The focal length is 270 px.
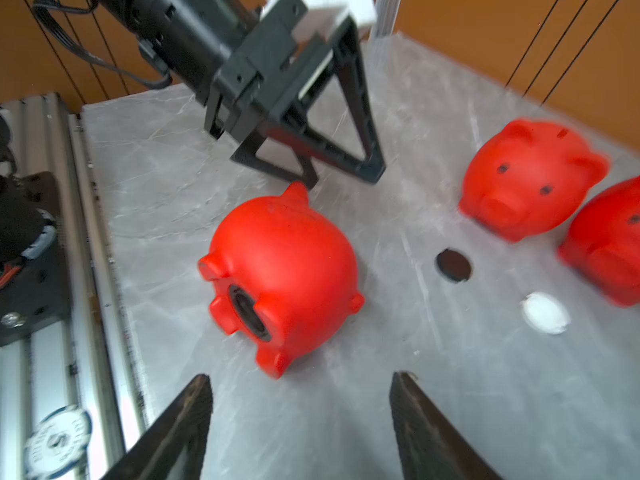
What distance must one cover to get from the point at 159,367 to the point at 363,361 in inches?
6.60

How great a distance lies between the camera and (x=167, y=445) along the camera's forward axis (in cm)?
6.4

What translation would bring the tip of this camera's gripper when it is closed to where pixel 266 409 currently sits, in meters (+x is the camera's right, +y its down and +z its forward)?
(-0.035, 0.070, 0.108)

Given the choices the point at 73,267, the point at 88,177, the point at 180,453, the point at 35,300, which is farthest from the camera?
the point at 88,177

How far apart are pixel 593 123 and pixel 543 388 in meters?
0.48

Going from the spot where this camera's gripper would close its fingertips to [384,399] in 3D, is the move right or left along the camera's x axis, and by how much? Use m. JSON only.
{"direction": "right", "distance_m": 0.055}

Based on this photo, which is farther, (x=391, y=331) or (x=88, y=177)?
(x=88, y=177)

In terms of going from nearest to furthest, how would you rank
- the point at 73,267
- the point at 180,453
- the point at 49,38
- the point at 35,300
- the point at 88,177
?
the point at 180,453, the point at 35,300, the point at 73,267, the point at 88,177, the point at 49,38

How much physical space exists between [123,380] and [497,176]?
0.37 meters

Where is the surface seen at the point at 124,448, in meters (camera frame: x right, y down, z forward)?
(-0.142, 0.140, 0.187)

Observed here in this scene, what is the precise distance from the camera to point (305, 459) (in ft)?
0.62

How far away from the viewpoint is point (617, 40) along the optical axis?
42.8 cm

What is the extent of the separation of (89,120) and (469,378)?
0.57 m

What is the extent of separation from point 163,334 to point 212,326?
0.137 feet

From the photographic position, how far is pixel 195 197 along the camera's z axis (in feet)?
1.04

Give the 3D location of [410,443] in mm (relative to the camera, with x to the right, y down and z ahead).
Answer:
(27, 57, 85)

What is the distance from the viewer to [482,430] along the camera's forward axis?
0.21m

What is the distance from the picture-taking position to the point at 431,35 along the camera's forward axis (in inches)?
24.79

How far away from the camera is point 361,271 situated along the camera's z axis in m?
0.28

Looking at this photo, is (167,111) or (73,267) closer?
(73,267)

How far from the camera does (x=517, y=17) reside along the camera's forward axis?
502 millimetres

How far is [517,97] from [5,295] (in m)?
0.77

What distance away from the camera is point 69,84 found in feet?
1.37

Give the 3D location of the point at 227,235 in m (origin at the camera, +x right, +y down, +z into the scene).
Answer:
(-0.060, -0.003, 0.169)

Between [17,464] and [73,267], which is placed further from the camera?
[73,267]

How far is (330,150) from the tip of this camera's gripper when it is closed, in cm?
10.5

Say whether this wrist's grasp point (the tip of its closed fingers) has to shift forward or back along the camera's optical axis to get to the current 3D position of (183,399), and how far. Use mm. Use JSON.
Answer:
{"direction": "back", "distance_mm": 18}
